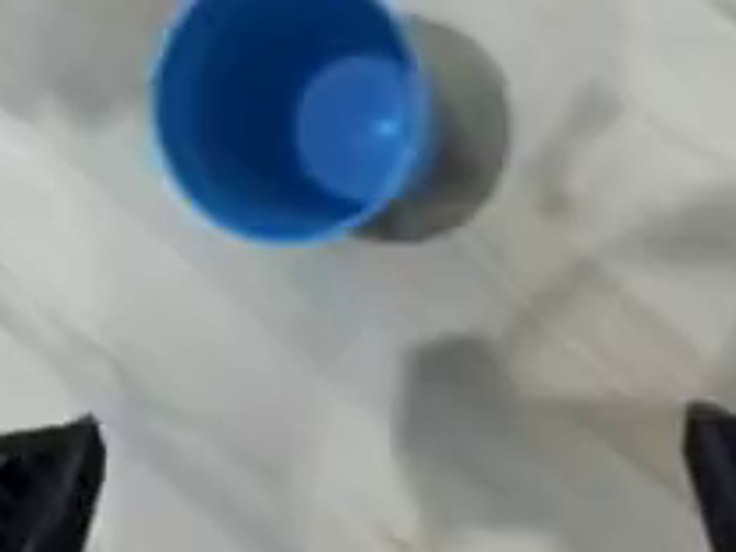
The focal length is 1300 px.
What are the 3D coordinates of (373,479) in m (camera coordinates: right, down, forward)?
(0.002, 0.072, 0.455)

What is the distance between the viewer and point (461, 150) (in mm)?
445

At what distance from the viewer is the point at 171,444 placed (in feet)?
1.547

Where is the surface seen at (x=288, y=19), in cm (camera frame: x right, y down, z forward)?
(-2.4, -7.8, 39.8)

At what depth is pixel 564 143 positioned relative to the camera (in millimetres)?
438

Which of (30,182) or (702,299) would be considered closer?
(702,299)

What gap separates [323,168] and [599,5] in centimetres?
10.8

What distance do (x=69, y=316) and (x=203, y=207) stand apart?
0.145m

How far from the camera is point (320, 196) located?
0.436m

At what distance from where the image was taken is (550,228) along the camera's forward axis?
43.9cm

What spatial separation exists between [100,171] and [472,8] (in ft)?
0.480

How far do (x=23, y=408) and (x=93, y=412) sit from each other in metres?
0.029

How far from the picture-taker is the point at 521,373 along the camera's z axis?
44.2cm

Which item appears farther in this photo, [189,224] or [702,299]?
[189,224]

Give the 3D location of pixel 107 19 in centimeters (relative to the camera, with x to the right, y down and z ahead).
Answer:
(-9.4, -9.2, 47.3)

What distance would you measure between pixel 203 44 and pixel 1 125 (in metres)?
0.142

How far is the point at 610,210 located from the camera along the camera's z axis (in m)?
0.435

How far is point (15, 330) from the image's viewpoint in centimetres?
48.4

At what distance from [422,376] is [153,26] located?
0.519 feet

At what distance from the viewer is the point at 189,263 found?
0.468 metres
